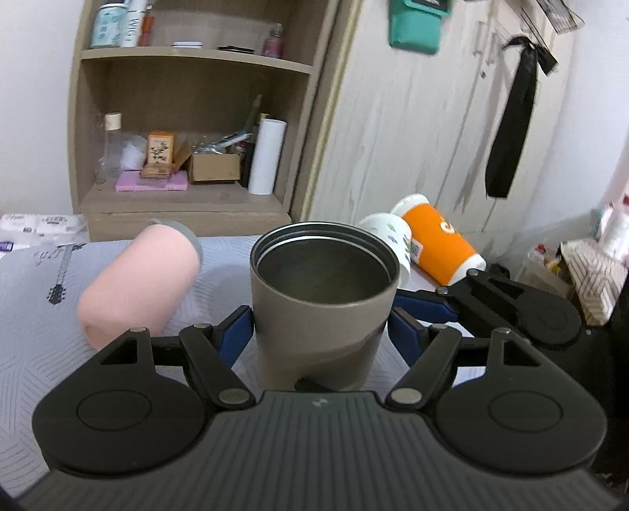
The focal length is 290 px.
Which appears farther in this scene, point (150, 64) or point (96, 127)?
point (150, 64)

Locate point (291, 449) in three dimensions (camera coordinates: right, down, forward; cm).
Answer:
(-0.5, 3.8, 4.5)

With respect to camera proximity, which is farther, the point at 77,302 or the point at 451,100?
the point at 451,100

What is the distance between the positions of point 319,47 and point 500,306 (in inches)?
21.91

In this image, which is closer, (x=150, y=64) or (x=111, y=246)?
(x=111, y=246)

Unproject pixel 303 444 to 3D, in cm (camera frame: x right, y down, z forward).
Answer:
(-0.3, 3.8, 4.6)

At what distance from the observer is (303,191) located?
0.61 metres

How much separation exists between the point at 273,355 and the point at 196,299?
0.14 m

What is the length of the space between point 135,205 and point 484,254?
1.27m

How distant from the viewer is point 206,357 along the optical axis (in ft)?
0.25

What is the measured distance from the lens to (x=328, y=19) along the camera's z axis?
1.499 feet

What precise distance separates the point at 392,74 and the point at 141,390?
62.2cm

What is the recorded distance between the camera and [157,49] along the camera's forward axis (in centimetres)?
37.1

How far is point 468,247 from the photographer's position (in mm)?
336

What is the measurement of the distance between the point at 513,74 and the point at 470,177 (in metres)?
0.37

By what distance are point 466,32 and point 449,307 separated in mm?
710

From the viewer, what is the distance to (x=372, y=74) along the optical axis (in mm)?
496

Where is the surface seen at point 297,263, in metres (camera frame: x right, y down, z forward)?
(-0.011, 0.011, 0.156)

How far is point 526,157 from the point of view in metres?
0.91

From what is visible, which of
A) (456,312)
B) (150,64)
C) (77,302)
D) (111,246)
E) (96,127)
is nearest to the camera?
(456,312)

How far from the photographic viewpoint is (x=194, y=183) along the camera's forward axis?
646 millimetres

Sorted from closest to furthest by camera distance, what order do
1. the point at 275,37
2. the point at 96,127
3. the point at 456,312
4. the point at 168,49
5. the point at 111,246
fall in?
the point at 456,312 → the point at 111,246 → the point at 168,49 → the point at 96,127 → the point at 275,37

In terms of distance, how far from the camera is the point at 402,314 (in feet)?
0.41
